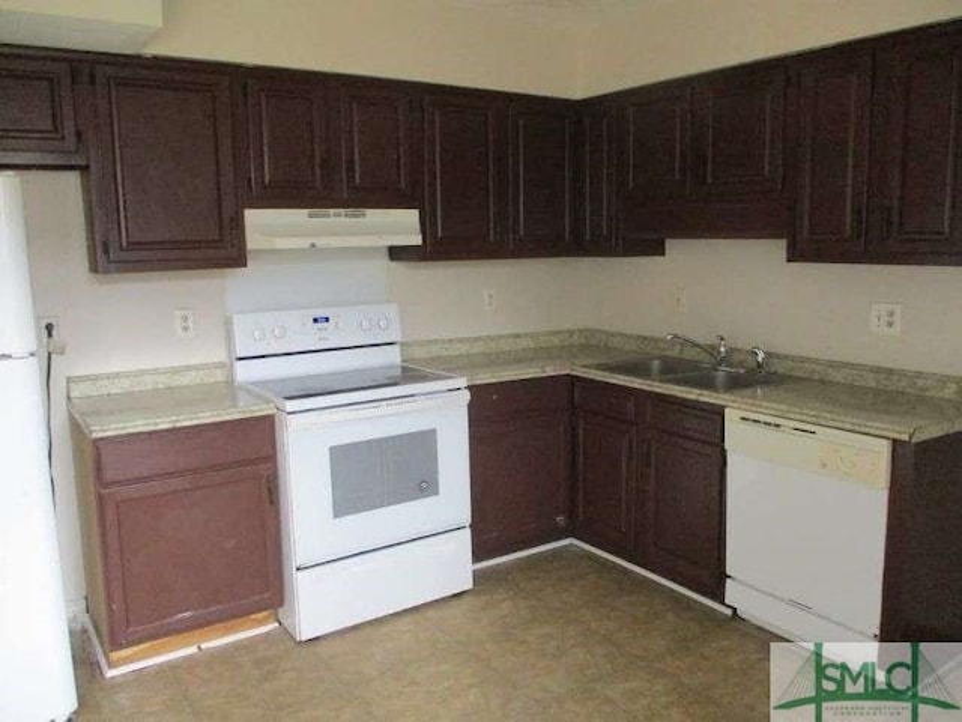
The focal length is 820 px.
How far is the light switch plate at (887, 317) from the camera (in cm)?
306.6
